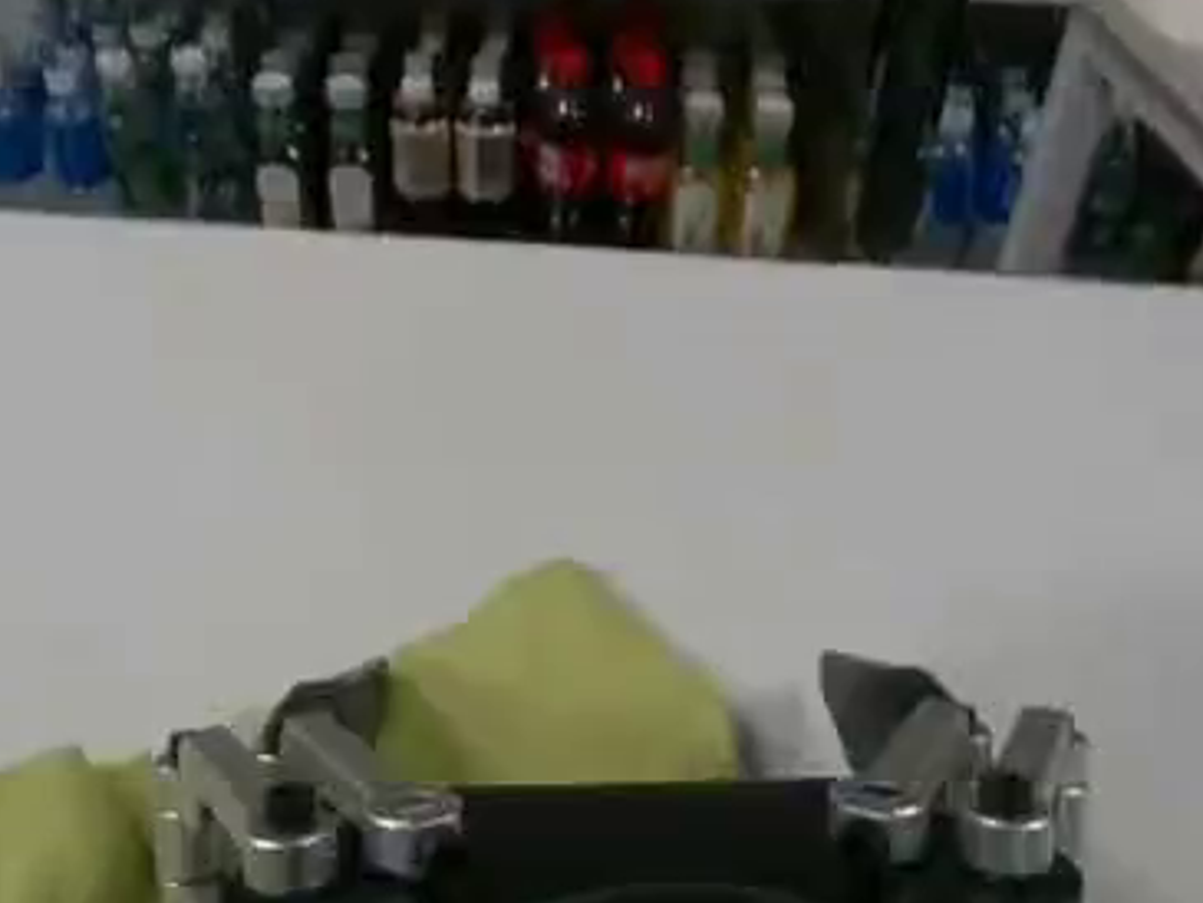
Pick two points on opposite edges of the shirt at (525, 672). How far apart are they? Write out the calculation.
True size ≈ 6.8 cm
Endpoints: (390, 672), (710, 672)
Size in pixels = 710 − 390 = 320 px
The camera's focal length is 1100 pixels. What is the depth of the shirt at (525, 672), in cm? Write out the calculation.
Depth = focal length × true size / size in pixels = 1100 × 6.8 / 320 = 23.4 cm
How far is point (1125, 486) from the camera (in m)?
0.29
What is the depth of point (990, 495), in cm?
28.6
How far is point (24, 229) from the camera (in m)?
0.37
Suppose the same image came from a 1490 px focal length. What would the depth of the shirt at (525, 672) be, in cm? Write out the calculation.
Depth = focal length × true size / size in pixels = 1490 × 6.8 / 320 = 31.7 cm
